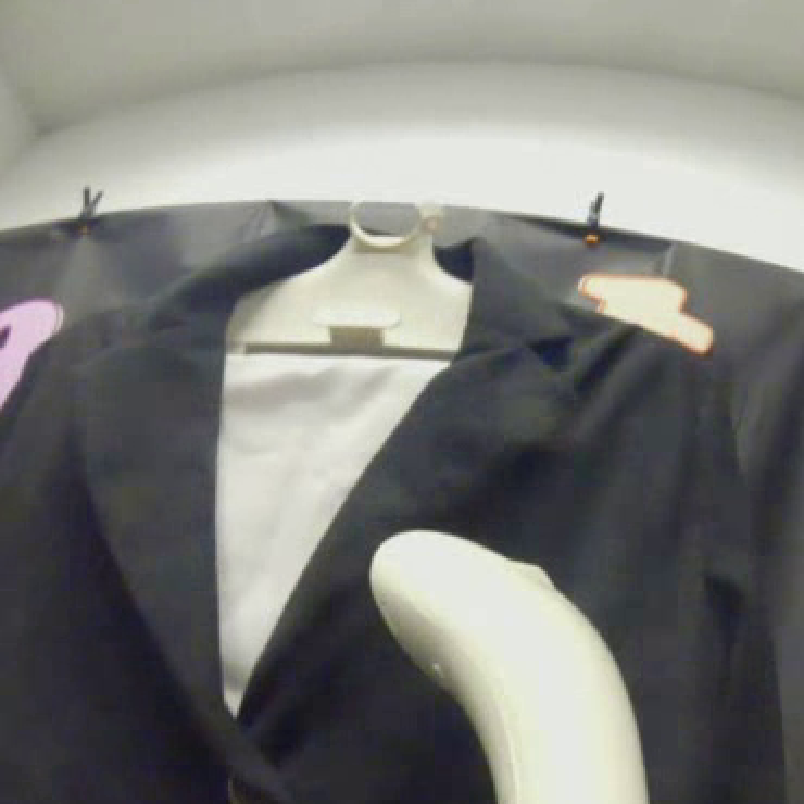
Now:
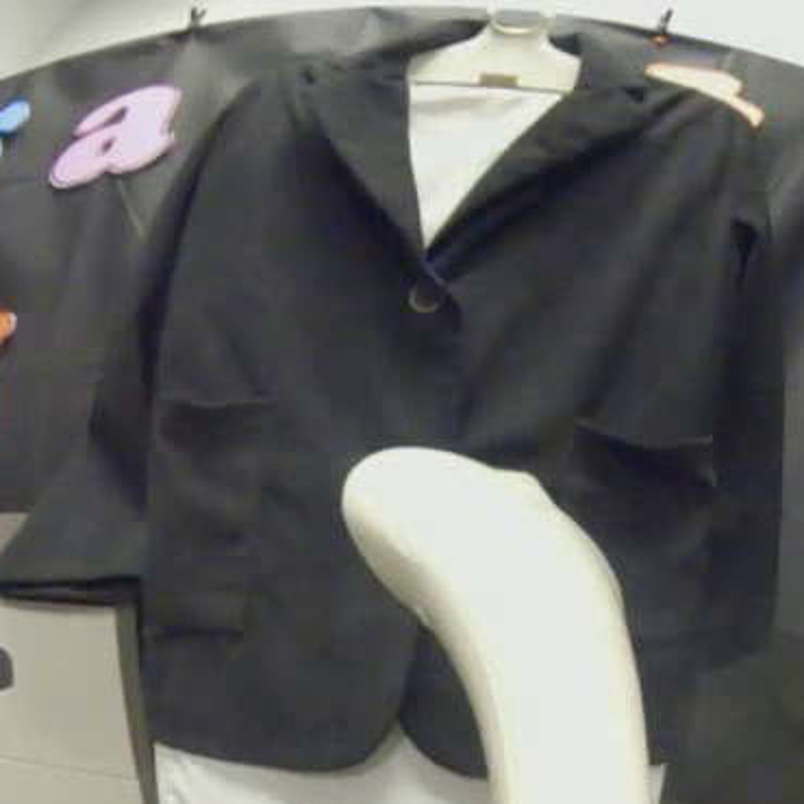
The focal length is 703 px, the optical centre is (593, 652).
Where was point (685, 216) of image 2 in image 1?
[623, 565]
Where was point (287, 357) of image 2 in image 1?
out of view
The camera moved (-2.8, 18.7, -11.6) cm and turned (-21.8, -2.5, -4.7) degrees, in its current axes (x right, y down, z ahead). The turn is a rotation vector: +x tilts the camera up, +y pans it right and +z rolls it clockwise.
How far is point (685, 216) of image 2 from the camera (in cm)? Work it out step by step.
Same point in image 1: (623, 565)
Lens distortion: too large to triangulate
Estimated depth ≈ 38.4 cm
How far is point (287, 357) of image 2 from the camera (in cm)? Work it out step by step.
Same point in image 1: out of view, so can't triangulate
Estimated depth ≈ 35.5 cm
